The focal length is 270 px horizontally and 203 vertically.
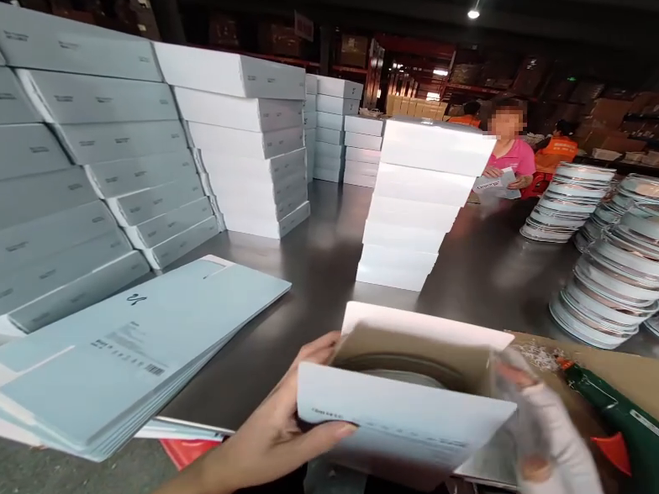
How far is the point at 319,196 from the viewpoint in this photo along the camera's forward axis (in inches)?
47.11

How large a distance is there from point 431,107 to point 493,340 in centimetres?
414.8

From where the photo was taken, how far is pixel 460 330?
0.201m

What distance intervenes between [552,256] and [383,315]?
932 millimetres

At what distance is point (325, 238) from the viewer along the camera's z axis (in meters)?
1.373

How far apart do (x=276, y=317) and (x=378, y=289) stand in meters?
0.430

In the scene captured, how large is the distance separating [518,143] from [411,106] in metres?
2.796

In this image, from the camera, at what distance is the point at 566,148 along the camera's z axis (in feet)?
7.855

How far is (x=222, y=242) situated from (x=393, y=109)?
3.759 m

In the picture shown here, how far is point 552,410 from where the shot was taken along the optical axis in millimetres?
155

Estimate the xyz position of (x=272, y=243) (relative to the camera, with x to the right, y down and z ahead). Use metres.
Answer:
(-0.141, -0.015, 0.757)

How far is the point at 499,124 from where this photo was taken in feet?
3.415

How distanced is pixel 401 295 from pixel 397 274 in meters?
0.078

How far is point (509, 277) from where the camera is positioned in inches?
33.63

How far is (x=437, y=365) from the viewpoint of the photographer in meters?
0.248

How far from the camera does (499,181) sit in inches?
42.47

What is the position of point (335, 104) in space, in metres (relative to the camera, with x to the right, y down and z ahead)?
(0.020, -0.642, 0.885)

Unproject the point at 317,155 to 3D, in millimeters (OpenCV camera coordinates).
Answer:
(-45, -470, 1047)
